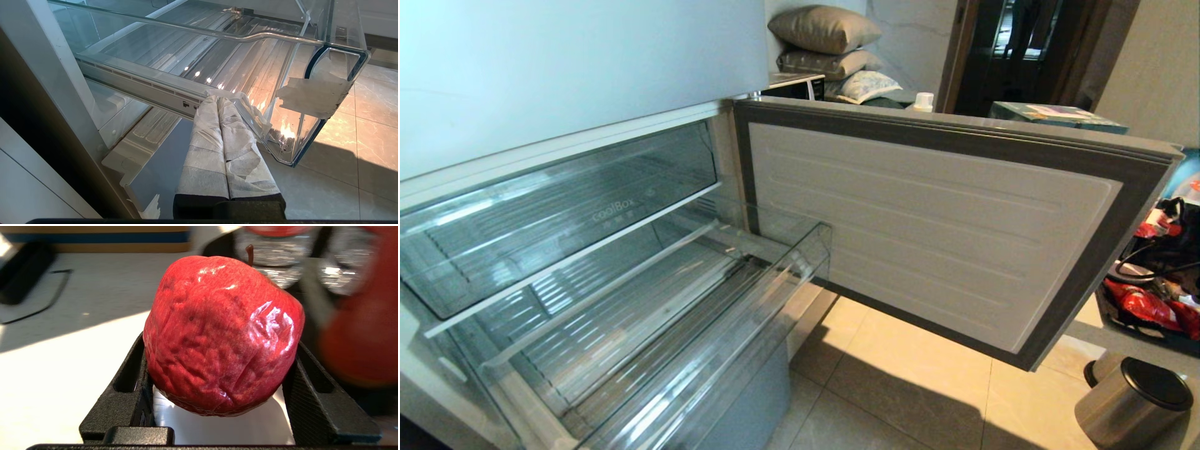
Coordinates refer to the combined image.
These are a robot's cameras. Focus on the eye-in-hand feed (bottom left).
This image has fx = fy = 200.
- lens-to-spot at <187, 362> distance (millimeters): 73
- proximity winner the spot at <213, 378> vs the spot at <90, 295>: spot at <213, 378>
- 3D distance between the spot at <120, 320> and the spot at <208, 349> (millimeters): 176
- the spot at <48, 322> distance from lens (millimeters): 229
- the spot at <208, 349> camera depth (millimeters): 70
